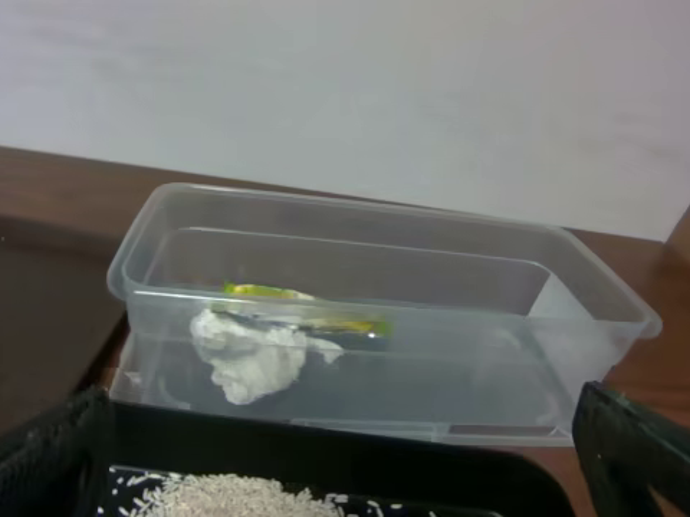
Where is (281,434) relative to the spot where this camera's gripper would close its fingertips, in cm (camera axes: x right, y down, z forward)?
(-3.2, 5.9, 15.2)

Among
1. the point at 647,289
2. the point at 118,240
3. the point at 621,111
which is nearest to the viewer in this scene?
the point at 118,240

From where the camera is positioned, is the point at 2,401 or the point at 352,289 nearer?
the point at 2,401

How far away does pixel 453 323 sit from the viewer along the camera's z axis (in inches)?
10.25

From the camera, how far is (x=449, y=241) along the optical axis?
0.370 metres

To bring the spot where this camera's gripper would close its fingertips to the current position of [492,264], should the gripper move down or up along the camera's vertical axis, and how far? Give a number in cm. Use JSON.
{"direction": "up", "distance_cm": 2.9}

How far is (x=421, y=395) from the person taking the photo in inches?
11.58

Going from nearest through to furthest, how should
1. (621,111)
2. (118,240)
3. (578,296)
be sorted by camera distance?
(578,296)
(118,240)
(621,111)

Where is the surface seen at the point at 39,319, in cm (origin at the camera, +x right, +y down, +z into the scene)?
(-21.9, 4.4, 32.7)

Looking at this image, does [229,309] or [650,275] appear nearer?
[229,309]

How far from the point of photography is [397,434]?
0.293 m

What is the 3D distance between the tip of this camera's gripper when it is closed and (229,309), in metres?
0.165

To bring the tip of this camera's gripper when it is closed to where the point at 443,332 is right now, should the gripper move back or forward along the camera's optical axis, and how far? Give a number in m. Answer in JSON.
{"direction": "forward", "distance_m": 0.169}

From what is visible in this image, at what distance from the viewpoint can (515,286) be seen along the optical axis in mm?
388

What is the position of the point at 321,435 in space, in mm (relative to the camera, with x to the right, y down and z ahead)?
(-13, 94, 247)

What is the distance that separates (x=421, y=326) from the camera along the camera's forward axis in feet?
0.856

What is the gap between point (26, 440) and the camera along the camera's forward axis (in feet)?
0.237

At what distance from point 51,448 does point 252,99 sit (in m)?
0.531

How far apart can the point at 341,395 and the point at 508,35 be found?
45.9 cm

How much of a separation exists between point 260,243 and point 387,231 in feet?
0.320

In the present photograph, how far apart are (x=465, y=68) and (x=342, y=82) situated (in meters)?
0.145

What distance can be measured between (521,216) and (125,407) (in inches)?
22.14

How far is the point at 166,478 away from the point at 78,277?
206 mm

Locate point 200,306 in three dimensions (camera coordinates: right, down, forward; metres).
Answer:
(-0.077, 0.026, 0.248)

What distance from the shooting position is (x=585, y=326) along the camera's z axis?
0.267m

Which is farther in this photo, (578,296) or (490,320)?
(578,296)

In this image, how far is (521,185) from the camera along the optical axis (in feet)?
2.062
